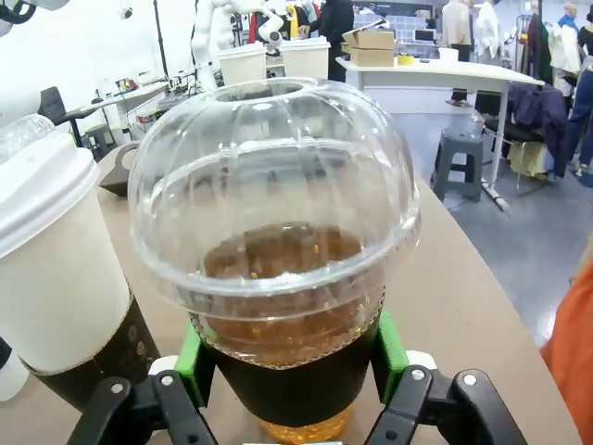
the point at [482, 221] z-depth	1.843 meters.
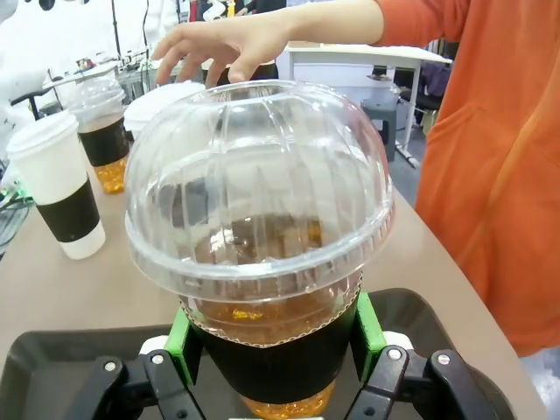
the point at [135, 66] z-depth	2.144 meters.
